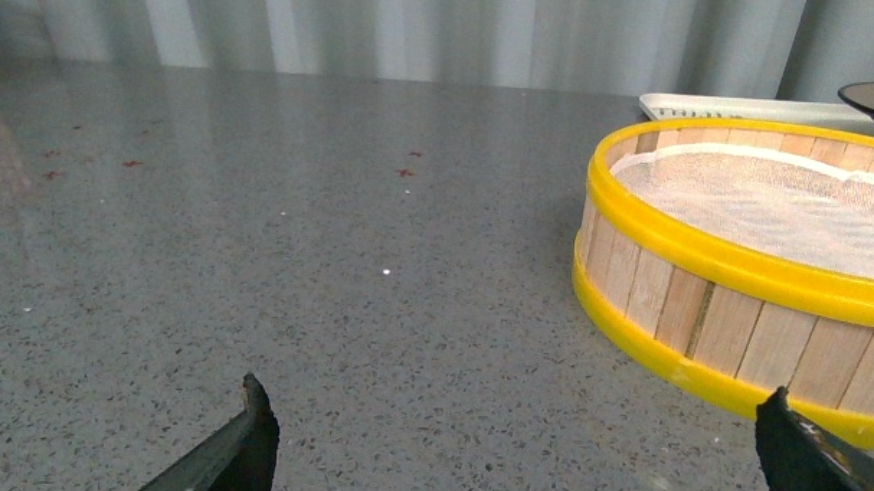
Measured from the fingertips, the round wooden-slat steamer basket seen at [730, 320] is 15.2 cm away.
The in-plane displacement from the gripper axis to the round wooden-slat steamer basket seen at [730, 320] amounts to 9.5 cm right and 4.7 cm down.
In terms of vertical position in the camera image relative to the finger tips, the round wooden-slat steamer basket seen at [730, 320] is further up.
